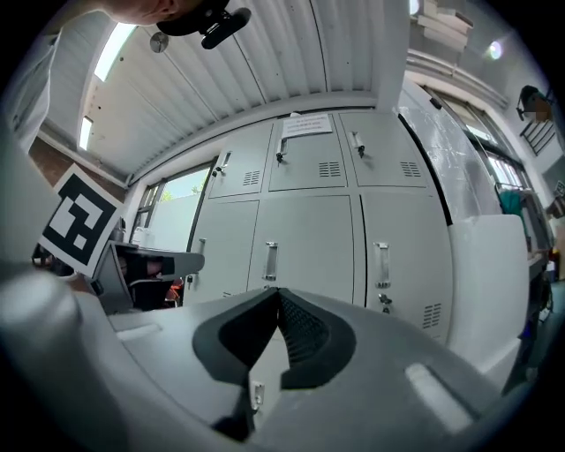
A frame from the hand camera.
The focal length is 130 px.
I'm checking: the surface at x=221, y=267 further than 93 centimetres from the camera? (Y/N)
N
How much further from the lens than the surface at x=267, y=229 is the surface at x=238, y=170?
13.1 centimetres
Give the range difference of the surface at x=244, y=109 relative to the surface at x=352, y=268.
104.4 centimetres
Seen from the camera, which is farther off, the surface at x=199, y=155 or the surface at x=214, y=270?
the surface at x=199, y=155
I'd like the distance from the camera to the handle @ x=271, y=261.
37.0 centimetres
